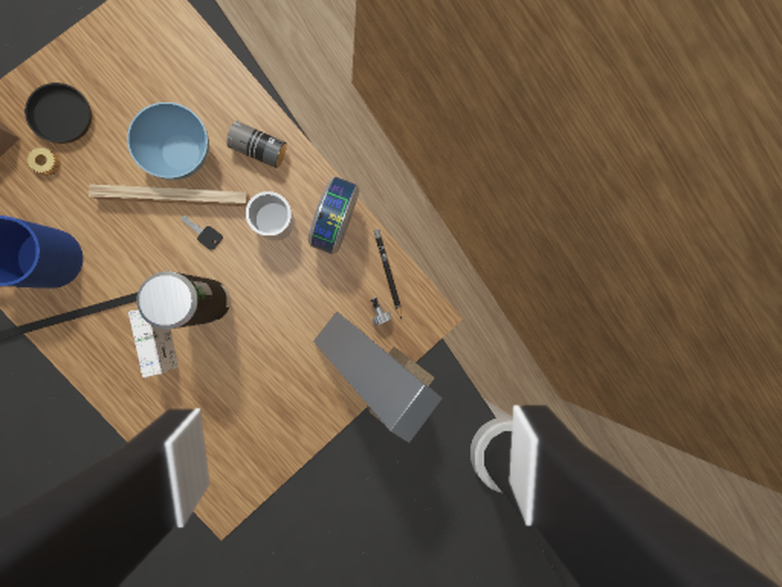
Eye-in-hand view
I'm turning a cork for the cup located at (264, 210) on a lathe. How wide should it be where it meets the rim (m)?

0.043

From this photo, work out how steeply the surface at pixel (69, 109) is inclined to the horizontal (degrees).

0

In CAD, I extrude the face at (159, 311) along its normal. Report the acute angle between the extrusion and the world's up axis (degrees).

0

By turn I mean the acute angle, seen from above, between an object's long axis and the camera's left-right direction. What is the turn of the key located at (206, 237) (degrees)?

38

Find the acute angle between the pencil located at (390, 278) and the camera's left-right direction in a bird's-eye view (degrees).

74

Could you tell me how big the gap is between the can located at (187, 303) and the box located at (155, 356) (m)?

0.023

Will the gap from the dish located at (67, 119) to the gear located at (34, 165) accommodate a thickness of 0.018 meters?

No.

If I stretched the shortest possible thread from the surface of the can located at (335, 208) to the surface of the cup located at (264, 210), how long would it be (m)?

0.026

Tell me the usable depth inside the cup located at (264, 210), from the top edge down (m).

0.042

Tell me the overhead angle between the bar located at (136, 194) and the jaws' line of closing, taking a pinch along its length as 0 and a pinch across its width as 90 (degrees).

2

